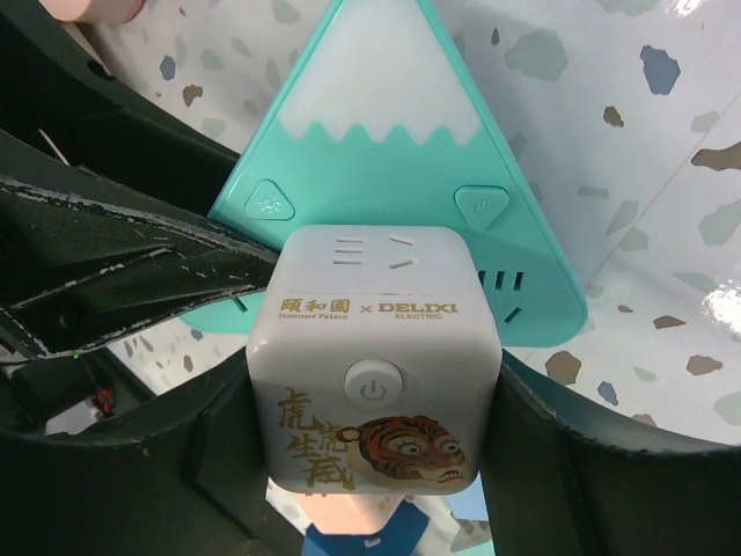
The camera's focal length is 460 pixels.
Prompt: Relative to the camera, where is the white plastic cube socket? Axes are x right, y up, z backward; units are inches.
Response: (0.0, -0.5, -3.8)

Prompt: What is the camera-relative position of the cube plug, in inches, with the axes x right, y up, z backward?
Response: (0.0, -0.2, -4.1)

